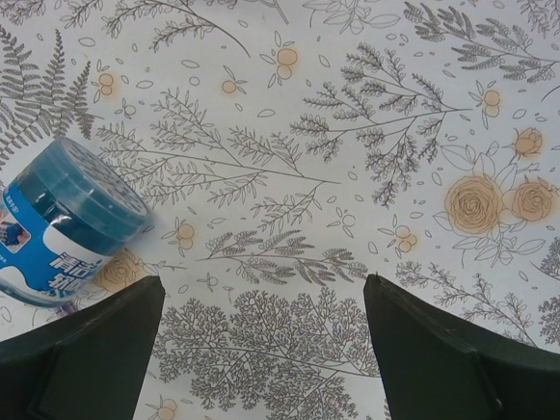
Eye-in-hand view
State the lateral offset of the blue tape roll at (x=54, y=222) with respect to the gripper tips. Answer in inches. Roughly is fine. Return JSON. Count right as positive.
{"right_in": -4}
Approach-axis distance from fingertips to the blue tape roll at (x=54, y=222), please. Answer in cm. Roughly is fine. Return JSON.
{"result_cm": 4}
